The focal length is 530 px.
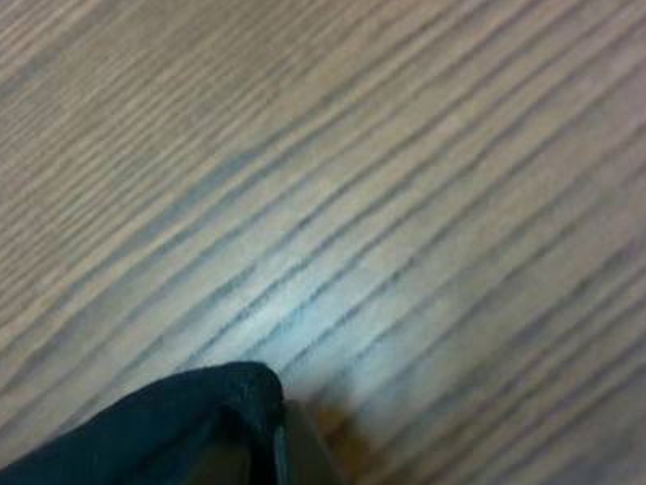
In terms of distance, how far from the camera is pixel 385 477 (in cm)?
13.1

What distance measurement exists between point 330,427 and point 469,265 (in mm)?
55

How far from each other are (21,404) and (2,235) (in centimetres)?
5.6

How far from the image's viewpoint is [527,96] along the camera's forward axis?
0.499 ft

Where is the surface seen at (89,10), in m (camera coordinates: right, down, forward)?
(-0.086, -0.086, 0.184)

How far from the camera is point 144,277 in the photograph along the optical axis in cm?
15.3

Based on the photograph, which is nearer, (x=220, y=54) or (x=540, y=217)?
(x=540, y=217)

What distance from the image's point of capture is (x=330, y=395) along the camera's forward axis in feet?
0.451

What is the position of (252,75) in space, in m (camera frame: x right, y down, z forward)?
(-0.023, -0.054, 0.166)

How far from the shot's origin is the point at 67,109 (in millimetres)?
173

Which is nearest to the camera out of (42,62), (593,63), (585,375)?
(585,375)

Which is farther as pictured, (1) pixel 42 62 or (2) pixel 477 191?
(1) pixel 42 62

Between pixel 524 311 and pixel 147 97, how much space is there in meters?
0.131

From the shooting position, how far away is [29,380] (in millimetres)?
149

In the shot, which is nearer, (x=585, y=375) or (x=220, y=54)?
(x=585, y=375)

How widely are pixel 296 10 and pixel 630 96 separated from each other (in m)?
0.100

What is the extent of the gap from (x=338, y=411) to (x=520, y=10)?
4.95 inches

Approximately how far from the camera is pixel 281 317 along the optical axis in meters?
0.144

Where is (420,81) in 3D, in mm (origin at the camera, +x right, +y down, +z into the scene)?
(28, -47, 158)

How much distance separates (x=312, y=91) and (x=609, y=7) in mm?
86

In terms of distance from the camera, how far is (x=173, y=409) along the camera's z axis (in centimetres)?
13.9

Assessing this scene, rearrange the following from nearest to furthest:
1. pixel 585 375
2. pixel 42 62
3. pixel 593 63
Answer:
pixel 585 375 → pixel 593 63 → pixel 42 62

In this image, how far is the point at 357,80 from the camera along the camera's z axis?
16.1 cm
